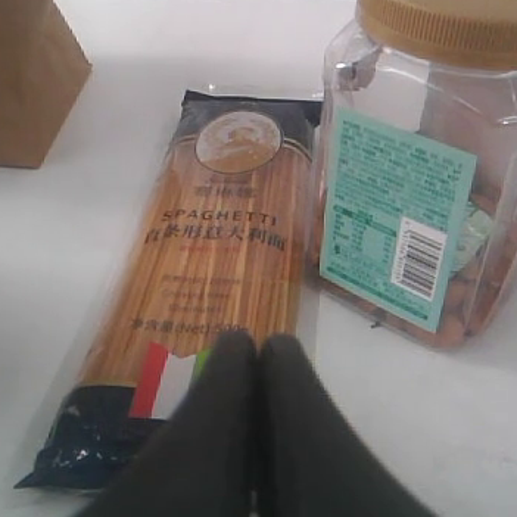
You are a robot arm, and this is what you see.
To line up with the green label, the gripper must shift right.
To line the gripper up with the jar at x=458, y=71, it should move 7.7 cm to the right and 2.0 cm up.
The forward offset of the jar from the gripper's fingertips along the gripper's axis is 16.8 cm.
In the gripper's forward direction, the gap from the tips to the green label measures 18.9 cm.
